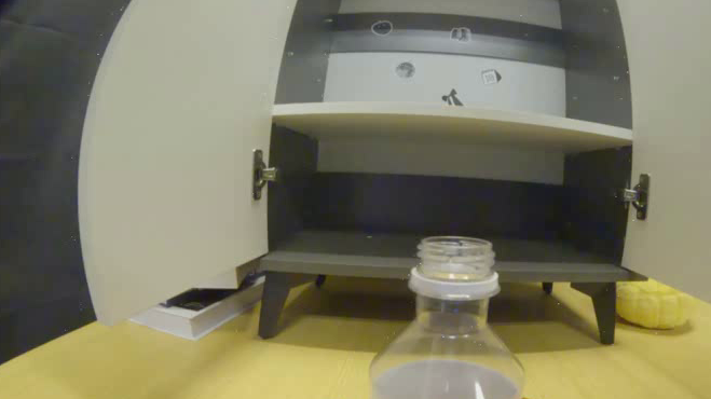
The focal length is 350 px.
Question: Now determine: pixel (262, 117) or pixel (552, 225), which is farther from the camera?
Answer: Pixel (552, 225).

Question: Depth order question: does pixel (263, 298) come after pixel (153, 218) going away from the camera?
Answer: Yes.

Question: What's the camera depth reading for pixel (176, 317)?
Answer: 43.2 cm.

